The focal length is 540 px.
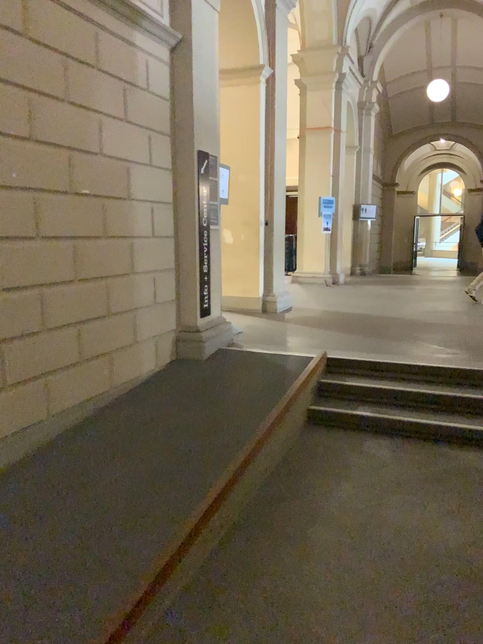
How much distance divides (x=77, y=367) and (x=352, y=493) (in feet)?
6.38

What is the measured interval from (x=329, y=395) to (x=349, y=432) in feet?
1.73

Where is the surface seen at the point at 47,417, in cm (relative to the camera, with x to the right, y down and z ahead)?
(-122, 61, 336)

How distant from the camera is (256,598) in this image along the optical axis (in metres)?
2.24

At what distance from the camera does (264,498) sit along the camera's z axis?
308cm

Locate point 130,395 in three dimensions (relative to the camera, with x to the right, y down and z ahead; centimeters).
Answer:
(-85, 57, 406)

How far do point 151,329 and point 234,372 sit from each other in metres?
0.78

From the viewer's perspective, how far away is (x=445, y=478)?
3.34m

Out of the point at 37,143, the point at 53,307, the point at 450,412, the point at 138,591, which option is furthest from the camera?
the point at 450,412

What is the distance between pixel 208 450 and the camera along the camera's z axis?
10.4 ft

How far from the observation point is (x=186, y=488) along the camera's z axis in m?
2.80

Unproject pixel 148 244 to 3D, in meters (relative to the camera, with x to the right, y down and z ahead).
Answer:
(-0.77, -0.62, 4.38)

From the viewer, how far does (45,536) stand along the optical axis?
8.05 ft

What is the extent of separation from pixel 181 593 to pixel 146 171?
3130 millimetres

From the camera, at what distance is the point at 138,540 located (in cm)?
239

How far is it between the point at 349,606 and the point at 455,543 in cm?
76

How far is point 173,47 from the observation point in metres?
4.59

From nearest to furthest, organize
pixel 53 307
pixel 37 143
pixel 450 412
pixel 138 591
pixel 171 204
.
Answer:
pixel 138 591 → pixel 37 143 → pixel 53 307 → pixel 450 412 → pixel 171 204

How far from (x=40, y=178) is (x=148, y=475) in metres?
1.83

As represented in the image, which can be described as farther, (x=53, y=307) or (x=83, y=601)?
(x=53, y=307)

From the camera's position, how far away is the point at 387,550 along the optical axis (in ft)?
8.43

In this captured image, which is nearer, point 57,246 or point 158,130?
point 57,246

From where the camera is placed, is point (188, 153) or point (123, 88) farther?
point (188, 153)
